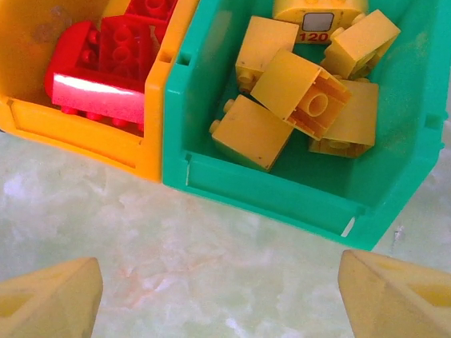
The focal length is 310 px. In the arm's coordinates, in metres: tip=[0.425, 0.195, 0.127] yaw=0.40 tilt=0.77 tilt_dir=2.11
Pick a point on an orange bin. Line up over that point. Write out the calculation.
Orange bin: pixel (75, 126)
Where the gripper would land: (242, 259)
Error right in the image ~ -0.094 m
Error up in the image ~ 0.078 m
Image right, in the arm's axes = (cos(yaw), sin(yaw)) = (cos(0.40), sin(0.40)) = (0.921, 0.389)
Image up, in the arm's axes = (-sin(yaw), cos(yaw)) = (-0.389, 0.921)
Move = error right * image right + error up * image up = -0.094 * (0.921, 0.389) + 0.078 * (-0.389, 0.921) = (-0.117, 0.035) m
Goal = tip + move = (0.425, 0.195) + (-0.117, 0.035) = (0.308, 0.230) m
Length of the move = sqrt((-0.117)**2 + 0.035**2) = 0.122 m
Lined up to begin with (within 0.02 m)? 0.122 >= 0.02, so no
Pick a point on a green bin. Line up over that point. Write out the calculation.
Green bin: pixel (275, 194)
Where the gripper would land: (242, 259)
Error right in the image ~ 0.022 m
Error up in the image ~ 0.033 m
Image right, in the arm's axes = (cos(yaw), sin(yaw)) = (cos(0.40), sin(0.40)) = (0.921, 0.389)
Image up, in the arm's axes = (-sin(yaw), cos(yaw)) = (-0.389, 0.921)
Move = error right * image right + error up * image up = 0.022 * (0.921, 0.389) + 0.033 * (-0.389, 0.921) = (0.007, 0.039) m
Goal = tip + move = (0.425, 0.195) + (0.007, 0.039) = (0.432, 0.234) m
Length of the move = sqrt(0.007**2 + 0.039**2) = 0.040 m
Lined up to begin with (within 0.02 m)? 0.040 >= 0.02, so no
